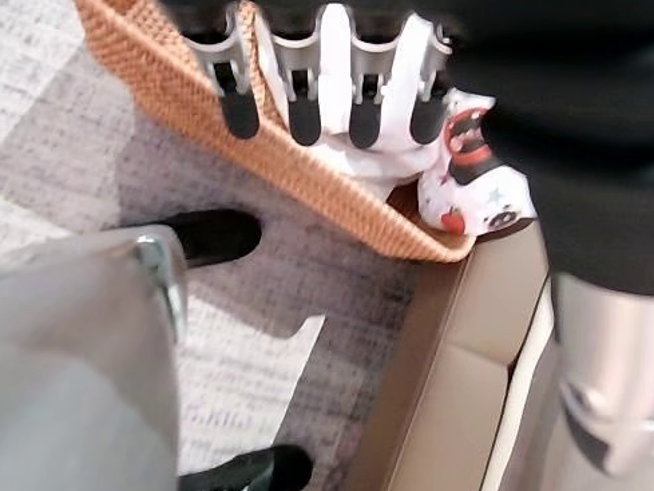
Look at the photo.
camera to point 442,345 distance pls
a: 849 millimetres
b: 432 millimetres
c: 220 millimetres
b
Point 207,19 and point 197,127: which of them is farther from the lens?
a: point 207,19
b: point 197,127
b
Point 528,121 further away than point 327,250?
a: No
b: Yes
a
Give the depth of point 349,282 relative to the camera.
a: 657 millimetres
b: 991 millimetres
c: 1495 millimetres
a
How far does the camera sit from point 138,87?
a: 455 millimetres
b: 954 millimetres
a
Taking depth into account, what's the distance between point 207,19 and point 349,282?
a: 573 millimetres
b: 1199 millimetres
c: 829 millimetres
a
